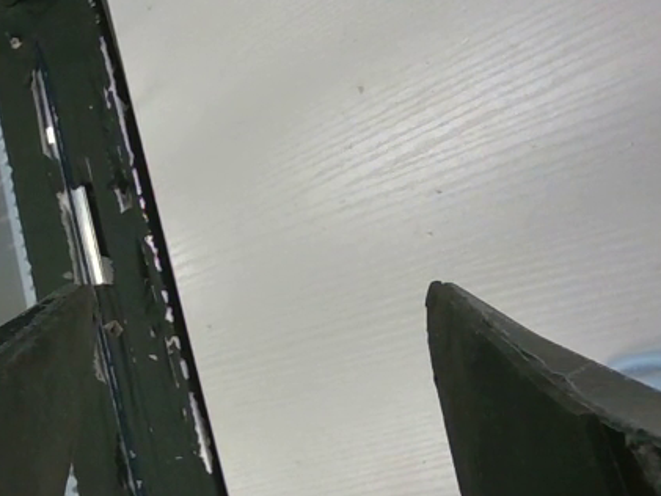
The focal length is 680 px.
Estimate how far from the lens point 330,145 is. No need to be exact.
Roughly 36 centimetres.
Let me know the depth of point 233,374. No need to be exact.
Roughly 39 centimetres.
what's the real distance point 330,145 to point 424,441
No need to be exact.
Roughly 16 centimetres.
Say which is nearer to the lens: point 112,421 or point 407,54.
Point 407,54.
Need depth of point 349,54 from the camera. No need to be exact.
Roughly 36 centimetres.
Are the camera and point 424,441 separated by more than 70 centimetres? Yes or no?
No.
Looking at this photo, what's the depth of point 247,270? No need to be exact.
Roughly 39 centimetres.
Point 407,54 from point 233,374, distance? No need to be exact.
Roughly 20 centimetres.
